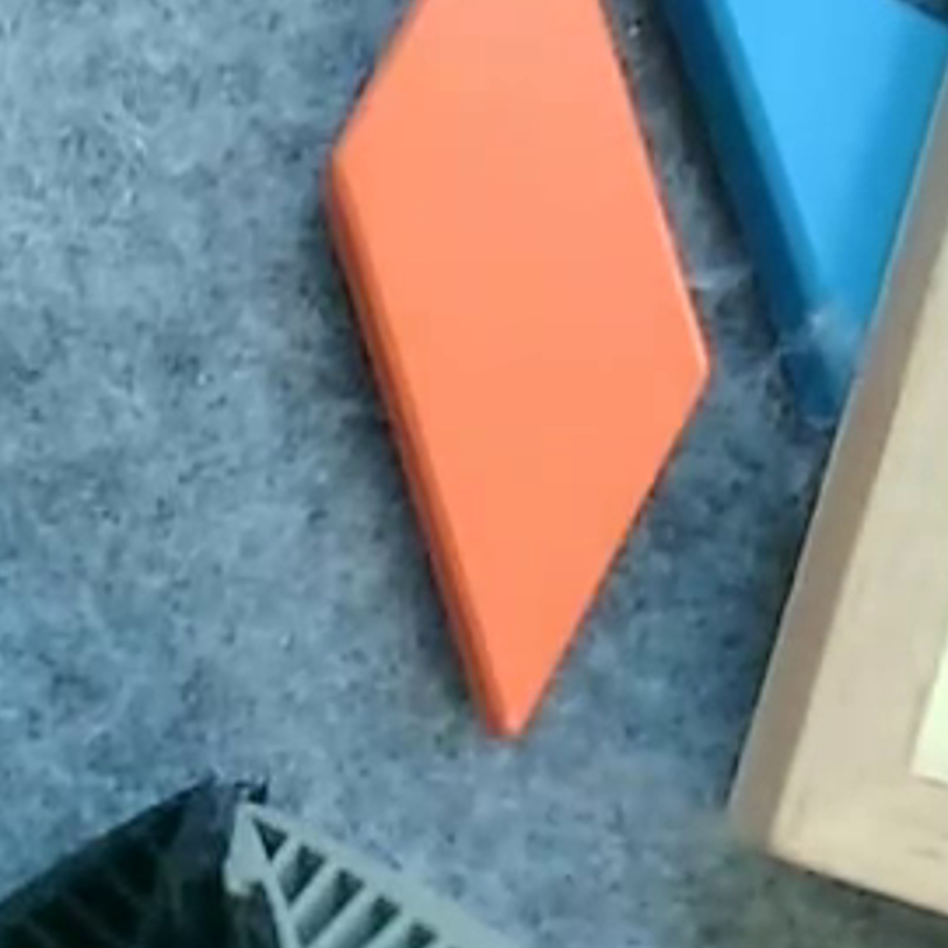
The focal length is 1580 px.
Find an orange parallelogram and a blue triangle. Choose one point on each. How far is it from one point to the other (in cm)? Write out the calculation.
Orange parallelogram: pixel (522, 334), depth: about 12.6 cm
Blue triangle: pixel (802, 85), depth: about 13.0 cm
Difference in the image plane: about 3.1 cm
Depth difference = 13.0 - 12.6 = 0.4 cm
Straight-line distance = sqrt(difference in the image plane^2 + depth difference^2) = sqrt(3.1^2 + 0.4^2) = 3.1 cm
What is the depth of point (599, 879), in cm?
13.4
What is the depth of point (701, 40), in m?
0.131
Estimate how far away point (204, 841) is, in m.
0.121
